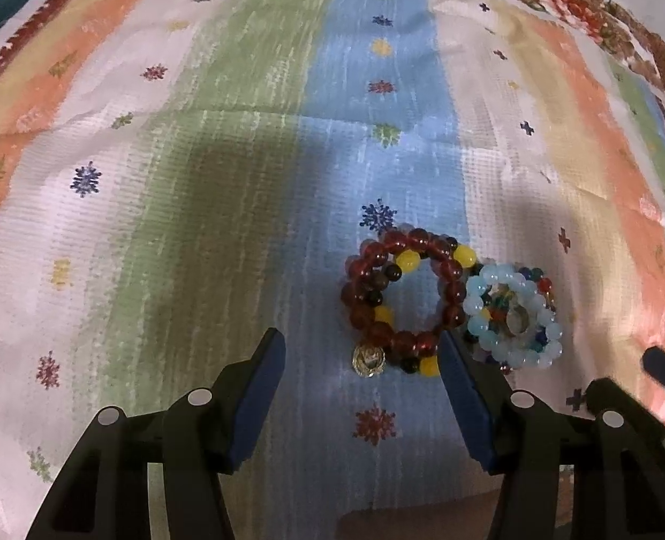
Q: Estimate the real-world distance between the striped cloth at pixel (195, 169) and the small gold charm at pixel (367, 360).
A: ~14.5 cm.
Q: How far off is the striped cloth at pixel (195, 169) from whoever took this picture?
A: ~17.8 cm.
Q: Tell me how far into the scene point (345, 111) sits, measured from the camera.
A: ~20.7 cm.
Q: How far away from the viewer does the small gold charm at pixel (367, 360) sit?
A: ~16.3 cm.
